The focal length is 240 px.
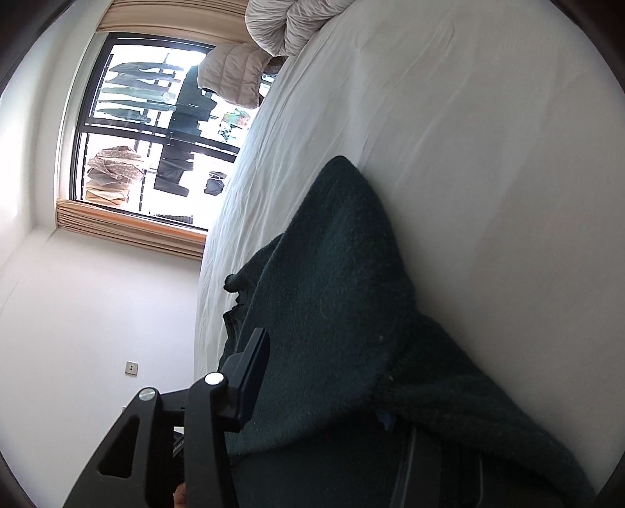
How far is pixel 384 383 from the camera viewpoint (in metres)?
0.093

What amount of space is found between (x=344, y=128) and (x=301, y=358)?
0.685 ft

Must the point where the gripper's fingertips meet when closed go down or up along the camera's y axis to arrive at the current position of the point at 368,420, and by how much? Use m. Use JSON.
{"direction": "down", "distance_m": 0.047}

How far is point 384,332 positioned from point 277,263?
4.73 inches

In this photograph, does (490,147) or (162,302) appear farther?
(162,302)

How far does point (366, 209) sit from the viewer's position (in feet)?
0.466

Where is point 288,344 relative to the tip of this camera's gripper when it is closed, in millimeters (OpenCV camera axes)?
(-18, 19, 44)

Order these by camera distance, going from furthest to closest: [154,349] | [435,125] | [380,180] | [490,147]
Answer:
[154,349], [380,180], [435,125], [490,147]

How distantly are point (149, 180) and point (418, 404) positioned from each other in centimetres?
350.6

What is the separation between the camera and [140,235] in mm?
1887

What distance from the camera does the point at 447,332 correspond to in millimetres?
91

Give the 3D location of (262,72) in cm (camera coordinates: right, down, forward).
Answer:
(-34.9, -138.5, 124.1)

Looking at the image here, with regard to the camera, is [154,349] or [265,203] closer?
[265,203]

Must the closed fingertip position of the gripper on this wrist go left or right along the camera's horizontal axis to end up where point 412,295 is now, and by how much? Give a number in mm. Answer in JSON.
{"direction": "right", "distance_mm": 46}

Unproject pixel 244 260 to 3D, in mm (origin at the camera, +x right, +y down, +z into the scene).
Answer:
(-113, -15, 393)

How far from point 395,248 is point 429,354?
61 millimetres

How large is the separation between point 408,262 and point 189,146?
10.436 feet

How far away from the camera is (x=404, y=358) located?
0.307ft

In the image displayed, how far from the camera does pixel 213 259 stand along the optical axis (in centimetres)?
80.4

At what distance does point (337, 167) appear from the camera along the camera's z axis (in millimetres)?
172

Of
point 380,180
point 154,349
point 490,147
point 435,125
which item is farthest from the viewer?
point 154,349

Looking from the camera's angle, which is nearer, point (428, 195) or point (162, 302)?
point (428, 195)

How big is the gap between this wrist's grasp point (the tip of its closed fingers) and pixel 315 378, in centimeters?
3.3

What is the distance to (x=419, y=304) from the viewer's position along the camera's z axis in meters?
0.108

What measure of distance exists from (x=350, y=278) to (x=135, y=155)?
10.395 feet

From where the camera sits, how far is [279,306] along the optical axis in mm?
195

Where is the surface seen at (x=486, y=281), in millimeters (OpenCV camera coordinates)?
(71, 5, 80)
